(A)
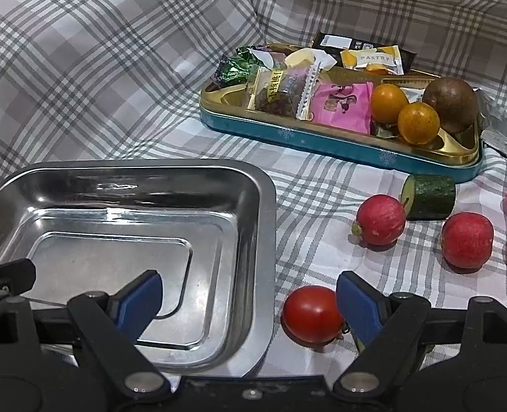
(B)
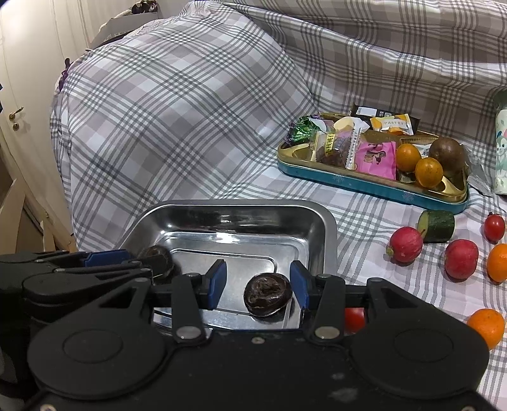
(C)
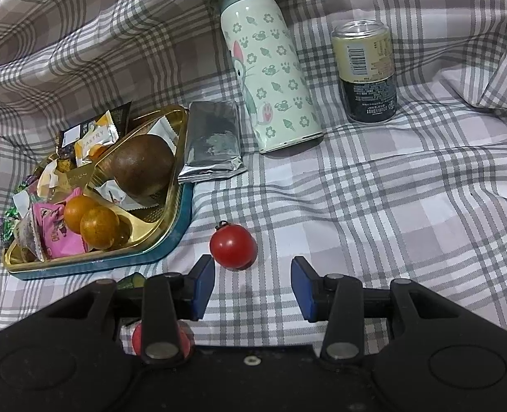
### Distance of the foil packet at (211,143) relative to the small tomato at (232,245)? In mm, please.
It's about 121 millimetres.

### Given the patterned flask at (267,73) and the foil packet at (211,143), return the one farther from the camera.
The foil packet is further.

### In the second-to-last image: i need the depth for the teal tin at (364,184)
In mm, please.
Somewhere near 285 millimetres.

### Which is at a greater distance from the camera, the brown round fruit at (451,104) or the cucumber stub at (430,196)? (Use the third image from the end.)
the brown round fruit

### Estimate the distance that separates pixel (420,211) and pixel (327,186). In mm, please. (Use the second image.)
I get 134 millimetres.

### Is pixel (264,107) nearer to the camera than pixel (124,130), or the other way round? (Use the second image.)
Going with pixel (124,130).

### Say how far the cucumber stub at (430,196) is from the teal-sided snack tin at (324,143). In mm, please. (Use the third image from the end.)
~114 millimetres

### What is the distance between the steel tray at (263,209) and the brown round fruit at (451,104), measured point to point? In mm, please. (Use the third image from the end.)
About 217 millimetres.

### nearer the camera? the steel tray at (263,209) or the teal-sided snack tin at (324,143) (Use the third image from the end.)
The steel tray, I think.

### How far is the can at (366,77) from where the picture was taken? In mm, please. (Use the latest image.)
245 millimetres or so.

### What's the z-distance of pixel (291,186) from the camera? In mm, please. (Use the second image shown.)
Maybe 337 millimetres.

